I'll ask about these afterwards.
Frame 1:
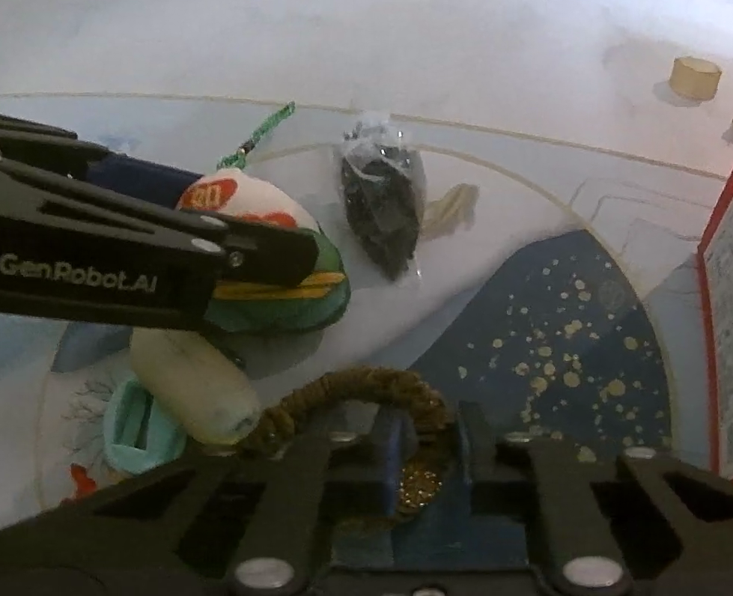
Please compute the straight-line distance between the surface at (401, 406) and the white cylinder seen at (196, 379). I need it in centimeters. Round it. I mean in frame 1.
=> 7 cm
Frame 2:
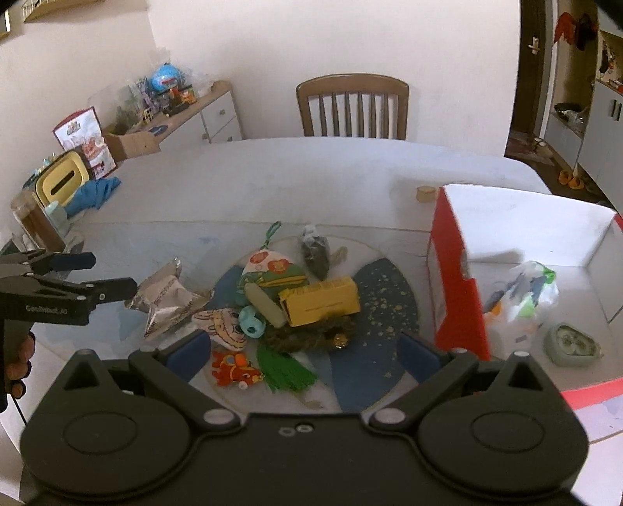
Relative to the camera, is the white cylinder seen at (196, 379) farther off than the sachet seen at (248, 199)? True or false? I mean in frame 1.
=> false
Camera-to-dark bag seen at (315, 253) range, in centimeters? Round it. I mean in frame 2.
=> 33 cm
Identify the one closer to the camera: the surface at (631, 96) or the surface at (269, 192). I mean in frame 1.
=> the surface at (269, 192)
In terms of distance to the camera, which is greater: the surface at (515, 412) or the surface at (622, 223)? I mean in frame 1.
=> the surface at (622, 223)
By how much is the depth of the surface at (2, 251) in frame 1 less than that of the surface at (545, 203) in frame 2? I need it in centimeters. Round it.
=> 16 cm
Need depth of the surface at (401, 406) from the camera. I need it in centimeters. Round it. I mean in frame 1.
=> 14 cm
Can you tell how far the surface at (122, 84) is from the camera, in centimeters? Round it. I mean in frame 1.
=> 33 cm
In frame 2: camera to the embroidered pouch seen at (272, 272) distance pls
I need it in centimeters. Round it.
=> 31 cm
